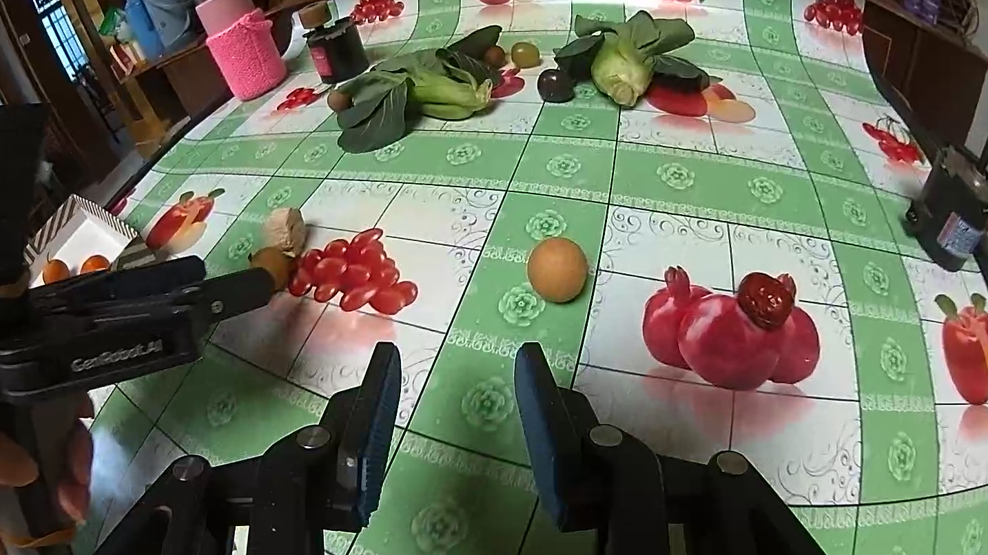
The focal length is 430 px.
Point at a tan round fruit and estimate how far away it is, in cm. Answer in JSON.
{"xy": [557, 268], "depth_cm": 17.1}
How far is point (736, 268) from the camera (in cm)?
17.1
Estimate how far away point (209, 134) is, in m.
0.44
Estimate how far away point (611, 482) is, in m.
0.06
